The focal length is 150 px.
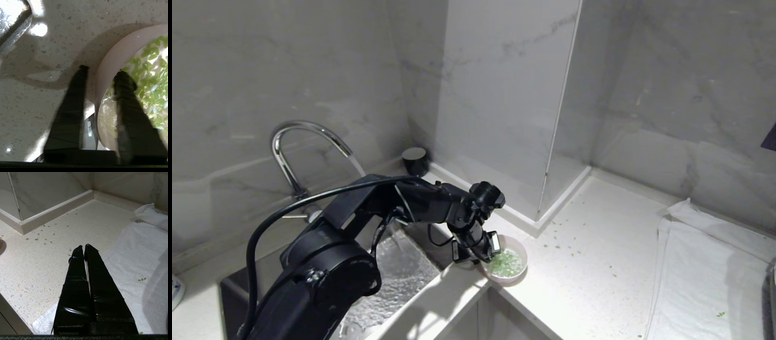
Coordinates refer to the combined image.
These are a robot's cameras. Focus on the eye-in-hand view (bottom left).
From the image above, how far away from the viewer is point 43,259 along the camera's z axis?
1.442ft

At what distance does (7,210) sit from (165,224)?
22.05 inches

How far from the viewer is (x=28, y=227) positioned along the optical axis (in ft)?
1.754

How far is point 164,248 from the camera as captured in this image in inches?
18.69

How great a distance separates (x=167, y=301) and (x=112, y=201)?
50.5 centimetres

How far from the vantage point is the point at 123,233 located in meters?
0.535

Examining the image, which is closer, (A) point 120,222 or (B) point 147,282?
(B) point 147,282

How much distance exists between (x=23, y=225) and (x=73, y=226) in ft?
0.592

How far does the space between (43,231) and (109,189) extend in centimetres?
37.5

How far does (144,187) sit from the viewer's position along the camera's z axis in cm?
60.9

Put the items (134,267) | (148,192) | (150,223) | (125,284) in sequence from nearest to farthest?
1. (125,284)
2. (134,267)
3. (150,223)
4. (148,192)

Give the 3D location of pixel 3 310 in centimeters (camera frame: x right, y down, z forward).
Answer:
(-33.9, 22.8, 60.8)

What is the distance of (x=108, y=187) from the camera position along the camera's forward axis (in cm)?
70.7

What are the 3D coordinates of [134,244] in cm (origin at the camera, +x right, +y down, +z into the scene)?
(15.7, -3.7, 49.0)

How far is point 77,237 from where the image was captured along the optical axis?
525mm

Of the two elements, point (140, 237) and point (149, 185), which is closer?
point (140, 237)

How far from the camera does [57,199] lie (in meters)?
0.601

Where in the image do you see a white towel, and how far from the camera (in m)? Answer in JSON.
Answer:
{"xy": [145, 249], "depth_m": 0.474}
